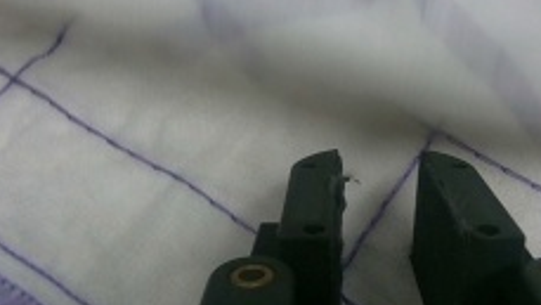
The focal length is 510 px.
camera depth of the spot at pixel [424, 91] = 11 cm
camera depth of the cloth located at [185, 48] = 13 cm
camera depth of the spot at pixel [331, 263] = 7 cm
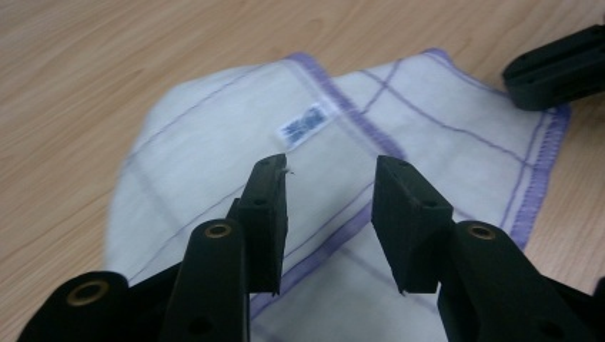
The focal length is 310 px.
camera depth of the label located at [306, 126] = 17 cm
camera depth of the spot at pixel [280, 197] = 9 cm
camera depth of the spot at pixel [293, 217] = 15 cm
